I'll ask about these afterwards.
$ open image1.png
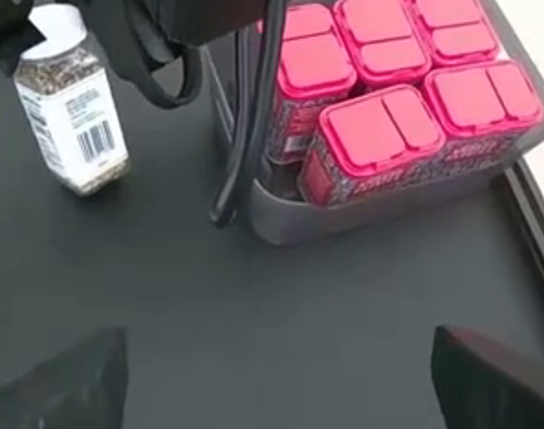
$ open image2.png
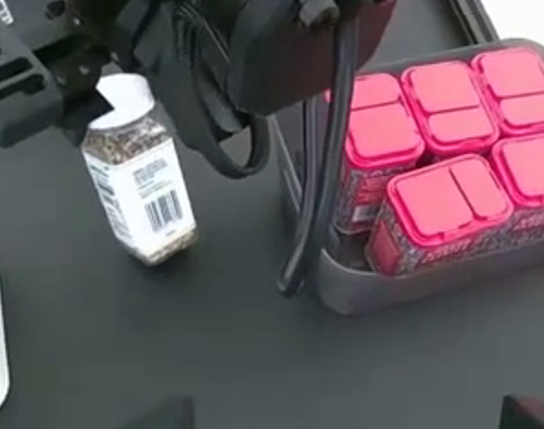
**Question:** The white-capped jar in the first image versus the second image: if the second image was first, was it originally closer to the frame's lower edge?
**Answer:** yes

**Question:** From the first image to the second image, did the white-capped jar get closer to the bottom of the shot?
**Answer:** yes

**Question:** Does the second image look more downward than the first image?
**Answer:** no

